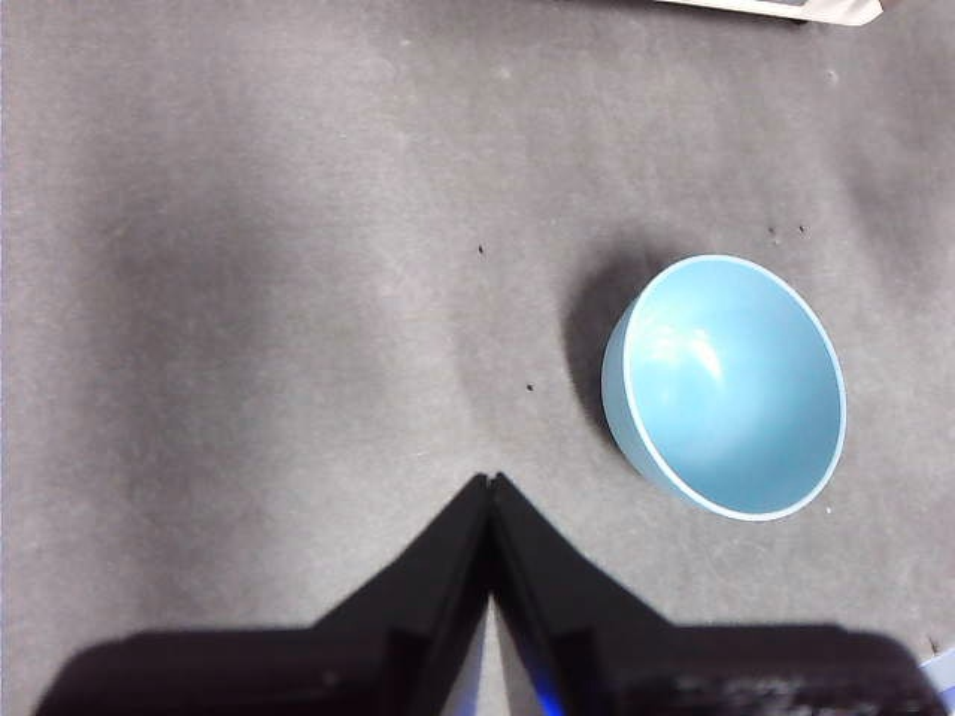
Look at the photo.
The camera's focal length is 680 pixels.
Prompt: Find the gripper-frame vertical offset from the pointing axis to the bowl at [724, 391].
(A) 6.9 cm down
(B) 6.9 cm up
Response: A

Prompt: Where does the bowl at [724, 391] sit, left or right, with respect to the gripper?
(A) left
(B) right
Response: B

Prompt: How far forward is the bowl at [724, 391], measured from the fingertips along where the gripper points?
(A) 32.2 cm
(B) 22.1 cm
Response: B

